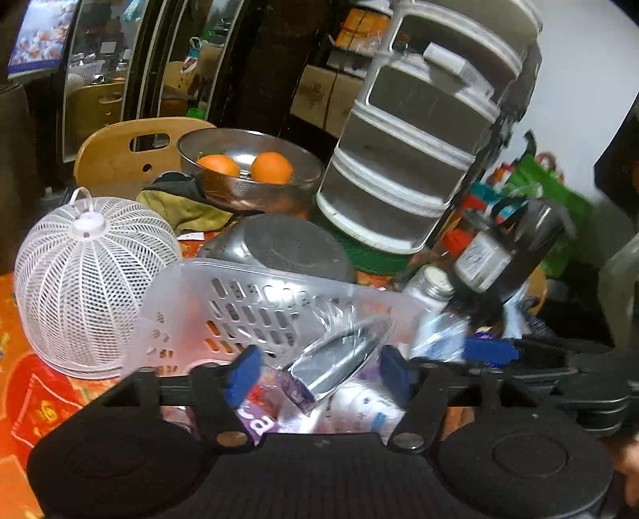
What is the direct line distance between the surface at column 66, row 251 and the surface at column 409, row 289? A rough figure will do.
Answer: 0.43 m
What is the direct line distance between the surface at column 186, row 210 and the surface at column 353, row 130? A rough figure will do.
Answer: 0.30 m
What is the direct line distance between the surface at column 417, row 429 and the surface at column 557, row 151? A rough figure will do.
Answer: 1.25 m
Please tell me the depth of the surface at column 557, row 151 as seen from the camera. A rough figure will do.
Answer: 0.78 m
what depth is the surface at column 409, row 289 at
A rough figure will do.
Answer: 0.42 m
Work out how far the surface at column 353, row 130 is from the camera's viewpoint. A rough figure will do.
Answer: 0.45 m
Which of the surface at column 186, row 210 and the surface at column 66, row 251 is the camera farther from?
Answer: The surface at column 186, row 210
